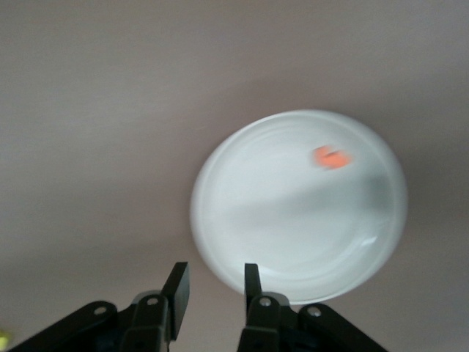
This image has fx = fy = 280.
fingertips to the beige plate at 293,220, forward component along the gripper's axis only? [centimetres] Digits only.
13.1

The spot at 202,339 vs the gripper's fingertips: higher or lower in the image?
lower

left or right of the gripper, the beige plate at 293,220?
right

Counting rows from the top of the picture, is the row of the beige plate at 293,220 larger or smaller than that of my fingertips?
smaller

